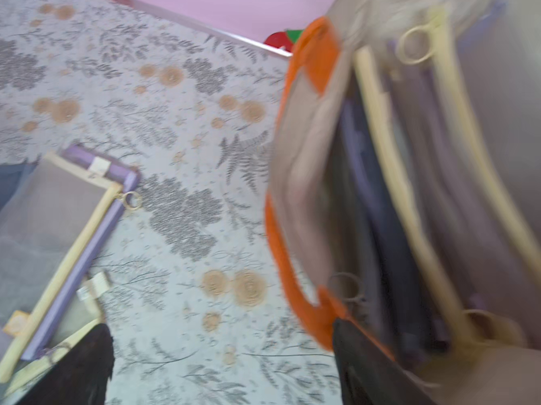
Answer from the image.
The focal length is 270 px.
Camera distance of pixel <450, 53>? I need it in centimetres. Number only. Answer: 22.4
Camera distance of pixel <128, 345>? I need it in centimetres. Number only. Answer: 28.6
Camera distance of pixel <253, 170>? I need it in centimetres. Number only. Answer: 38.1
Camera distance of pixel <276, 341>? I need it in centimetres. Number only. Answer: 31.6
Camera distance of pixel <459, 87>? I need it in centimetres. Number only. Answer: 22.3
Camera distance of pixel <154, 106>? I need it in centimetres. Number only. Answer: 39.1
